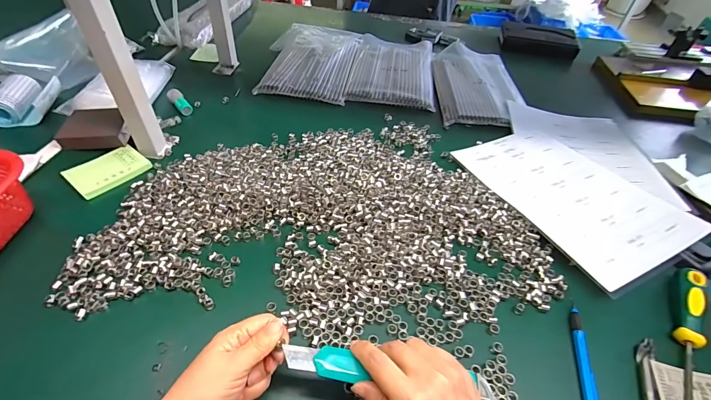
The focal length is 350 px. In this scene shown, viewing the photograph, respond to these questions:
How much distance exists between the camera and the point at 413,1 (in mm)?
1325

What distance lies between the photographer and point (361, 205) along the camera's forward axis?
469mm

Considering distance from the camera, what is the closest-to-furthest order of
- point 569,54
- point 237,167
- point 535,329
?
1. point 535,329
2. point 237,167
3. point 569,54

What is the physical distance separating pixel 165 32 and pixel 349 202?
708 mm

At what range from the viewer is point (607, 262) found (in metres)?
0.43

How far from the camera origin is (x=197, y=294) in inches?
15.05

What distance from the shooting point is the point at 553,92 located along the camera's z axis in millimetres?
1029

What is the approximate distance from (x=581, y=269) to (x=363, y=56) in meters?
0.66

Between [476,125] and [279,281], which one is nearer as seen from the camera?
[279,281]

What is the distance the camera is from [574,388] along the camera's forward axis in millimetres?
344

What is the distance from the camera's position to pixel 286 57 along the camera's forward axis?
2.690ft

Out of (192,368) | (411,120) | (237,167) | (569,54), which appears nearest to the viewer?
(192,368)

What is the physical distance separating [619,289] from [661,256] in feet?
0.32

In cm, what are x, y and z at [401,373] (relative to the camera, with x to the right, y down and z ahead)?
(3.3, 12.7, 25.6)

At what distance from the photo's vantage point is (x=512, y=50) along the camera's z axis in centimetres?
101.7

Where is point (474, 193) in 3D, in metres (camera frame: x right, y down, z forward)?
(0.174, -0.009, 0.512)

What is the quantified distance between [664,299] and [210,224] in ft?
1.86

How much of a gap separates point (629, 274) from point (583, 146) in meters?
0.30

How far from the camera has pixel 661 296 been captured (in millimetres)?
421

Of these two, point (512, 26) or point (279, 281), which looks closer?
point (279, 281)

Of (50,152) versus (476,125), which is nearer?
(50,152)

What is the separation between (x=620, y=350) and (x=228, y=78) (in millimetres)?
813

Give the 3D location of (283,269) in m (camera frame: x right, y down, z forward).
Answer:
(-0.085, 0.082, 0.411)
